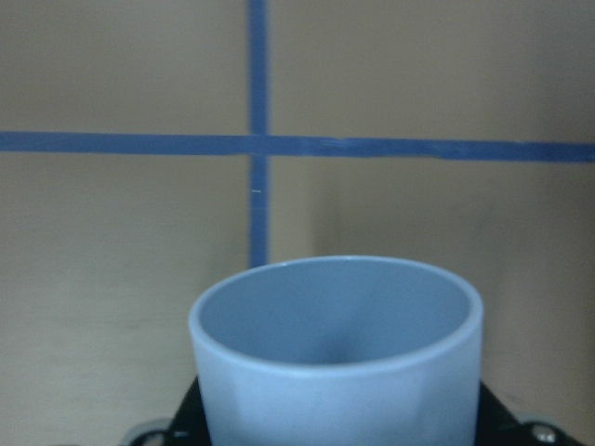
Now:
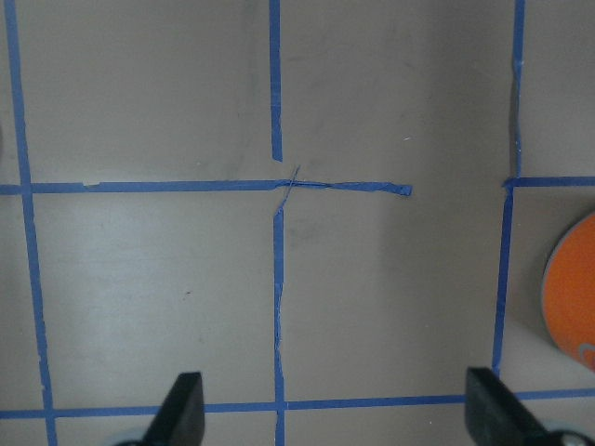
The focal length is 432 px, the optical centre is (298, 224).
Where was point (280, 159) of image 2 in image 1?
out of view
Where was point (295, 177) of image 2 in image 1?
out of view
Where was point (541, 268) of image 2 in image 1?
out of view
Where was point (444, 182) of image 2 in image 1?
out of view
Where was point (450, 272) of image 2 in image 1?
out of view
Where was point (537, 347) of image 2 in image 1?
out of view
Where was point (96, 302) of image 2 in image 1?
out of view
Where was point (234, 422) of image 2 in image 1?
out of view
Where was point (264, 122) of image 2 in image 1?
out of view
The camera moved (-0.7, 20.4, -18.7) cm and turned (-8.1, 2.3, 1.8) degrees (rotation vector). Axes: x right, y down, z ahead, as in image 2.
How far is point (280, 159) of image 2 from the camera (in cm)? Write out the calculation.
Same point in image 1: out of view, so can't triangulate
Depth by eye ≈ 42.4 cm
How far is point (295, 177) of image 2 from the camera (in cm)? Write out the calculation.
Same point in image 1: out of view, so can't triangulate
Depth by eye ≈ 42.8 cm
